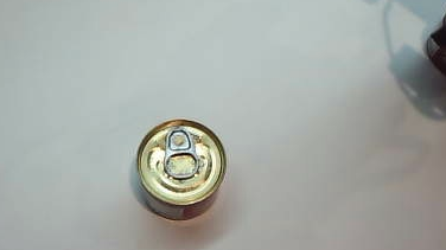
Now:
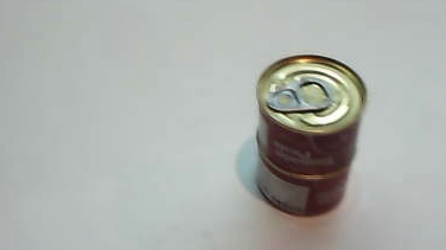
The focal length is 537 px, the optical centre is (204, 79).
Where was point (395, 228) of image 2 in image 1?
[261, 234]
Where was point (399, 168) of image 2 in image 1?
[265, 173]
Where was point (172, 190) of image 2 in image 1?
[62, 224]
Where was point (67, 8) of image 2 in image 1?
out of view
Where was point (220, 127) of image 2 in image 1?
[102, 147]
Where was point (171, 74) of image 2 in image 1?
[46, 86]
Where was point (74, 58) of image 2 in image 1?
out of view
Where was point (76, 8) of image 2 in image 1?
out of view
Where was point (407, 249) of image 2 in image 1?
out of view
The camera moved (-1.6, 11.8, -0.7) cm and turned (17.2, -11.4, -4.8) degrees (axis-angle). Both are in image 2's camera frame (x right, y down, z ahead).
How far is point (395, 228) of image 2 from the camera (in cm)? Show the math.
In image 1: (261, 234)
Lens distortion: small
Corrected for the turn = (261, 234) rotated by (-17.2, 11.4, 4.8) degrees = (368, 455)
Shift in y = 455 − 228 = 227 px
Pixels from centre = 455 − 79 = 376 px
Depth = (focal length × move down − pixels from centre × move ahead) / shift = (537 × 11.8 − 376 × (-0.7)) / 227 = (6336.6 − (-263.2)) / 227 = 6599.8 / 227 = 29.1 cm
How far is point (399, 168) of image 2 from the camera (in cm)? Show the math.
In image 1: (265, 173)
Lens distortion: small
Corrected for the turn = (265, 173) rotated by (-17.2, 11.4, 4.8) degrees = (374, 374)
Shift in y = 374 − 168 = 206 px
Pixels from centre = 374 − 79 = 295 px
Depth = (focal length × move down − pixels from centre × move ahead) / shift = (537 × 11.8 − 295 × (-0.7)) / 206 = (6336.6 − (-206.5)) / 206 = 6543.1 / 206 = 31.8 cm
